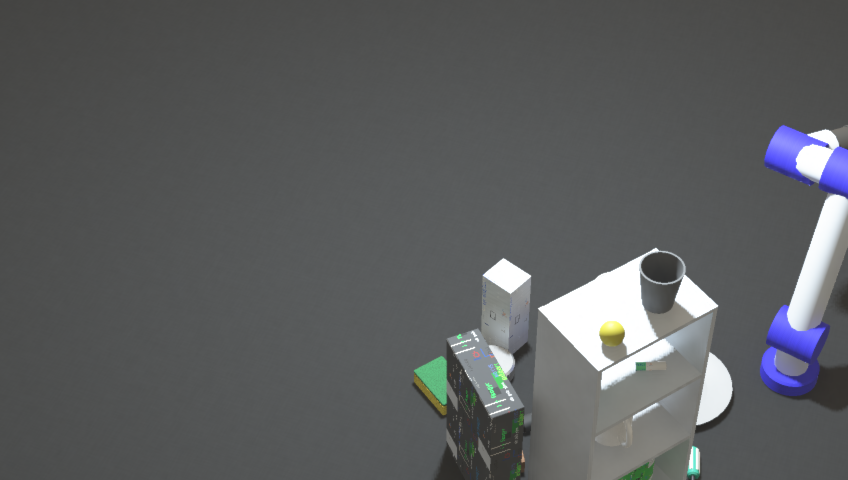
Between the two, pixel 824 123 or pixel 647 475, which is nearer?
pixel 647 475

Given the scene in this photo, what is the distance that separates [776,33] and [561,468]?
4.989 ft

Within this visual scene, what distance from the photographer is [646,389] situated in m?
2.52

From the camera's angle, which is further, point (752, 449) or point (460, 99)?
point (460, 99)

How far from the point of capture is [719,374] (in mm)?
2952

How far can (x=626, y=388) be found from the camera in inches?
99.45

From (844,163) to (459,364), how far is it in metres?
0.75

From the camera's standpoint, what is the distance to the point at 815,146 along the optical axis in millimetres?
2773

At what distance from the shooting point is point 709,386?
115.82 inches

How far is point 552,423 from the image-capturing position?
8.416 ft

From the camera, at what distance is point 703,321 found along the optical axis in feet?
8.11

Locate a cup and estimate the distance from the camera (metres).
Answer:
[660,280], 2.442 metres

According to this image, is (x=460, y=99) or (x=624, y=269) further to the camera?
(x=460, y=99)

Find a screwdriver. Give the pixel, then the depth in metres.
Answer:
(694, 464), 2.794 metres

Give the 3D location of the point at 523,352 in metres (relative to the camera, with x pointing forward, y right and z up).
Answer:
(3.013, 0.192, -0.217)

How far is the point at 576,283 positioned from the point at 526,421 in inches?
15.29

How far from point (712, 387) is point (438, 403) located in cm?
51.7

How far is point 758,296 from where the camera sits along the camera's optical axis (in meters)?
3.11

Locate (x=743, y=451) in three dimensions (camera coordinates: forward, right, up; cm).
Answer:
(284.2, 58.0, -38.4)
